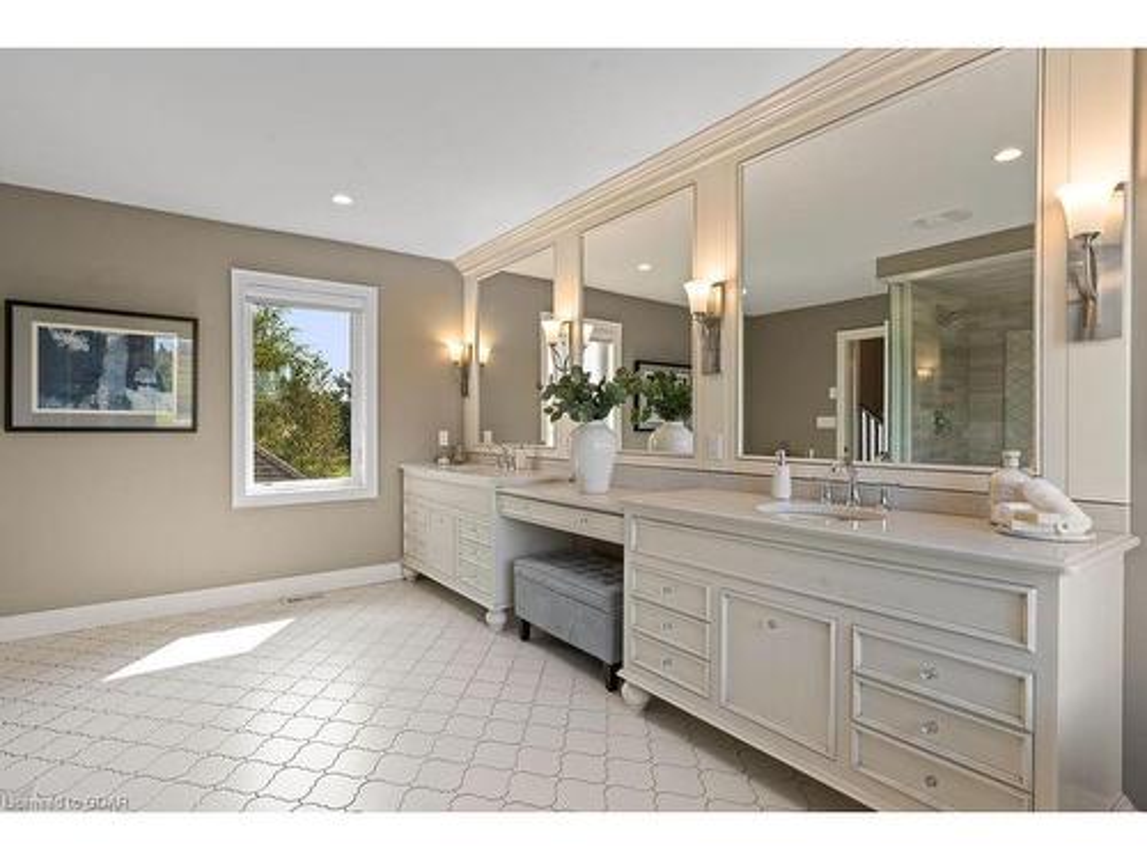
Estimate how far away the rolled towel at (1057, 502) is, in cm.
146.3
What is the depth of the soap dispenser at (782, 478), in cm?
229.7
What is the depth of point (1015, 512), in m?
1.550
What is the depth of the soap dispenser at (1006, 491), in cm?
164.2
